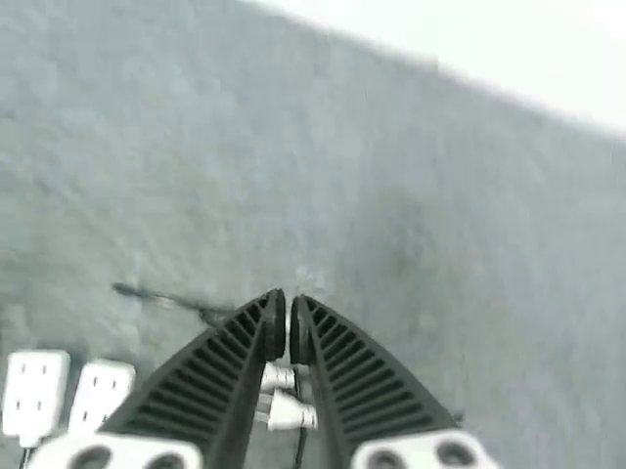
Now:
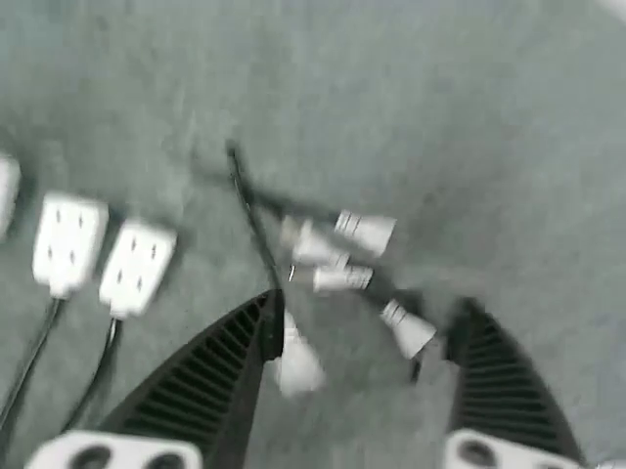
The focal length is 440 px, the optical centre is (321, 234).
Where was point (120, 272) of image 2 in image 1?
[86, 410]
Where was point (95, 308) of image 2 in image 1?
hidden
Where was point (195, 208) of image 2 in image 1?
[148, 337]
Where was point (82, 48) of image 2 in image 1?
[35, 220]
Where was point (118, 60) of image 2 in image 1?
[67, 224]
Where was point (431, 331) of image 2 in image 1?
hidden
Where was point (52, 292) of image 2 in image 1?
[22, 442]
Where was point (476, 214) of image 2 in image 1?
[400, 290]
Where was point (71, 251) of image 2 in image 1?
[38, 400]
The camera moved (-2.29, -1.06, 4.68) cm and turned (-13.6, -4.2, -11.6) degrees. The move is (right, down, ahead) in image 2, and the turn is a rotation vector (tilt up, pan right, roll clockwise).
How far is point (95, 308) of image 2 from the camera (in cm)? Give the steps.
Match in image 1: hidden, so can't triangulate
Depth by eye ≈ 27.3 cm
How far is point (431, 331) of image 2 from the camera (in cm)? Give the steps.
Match in image 1: hidden, so can't triangulate
Depth by eye ≈ 32.1 cm
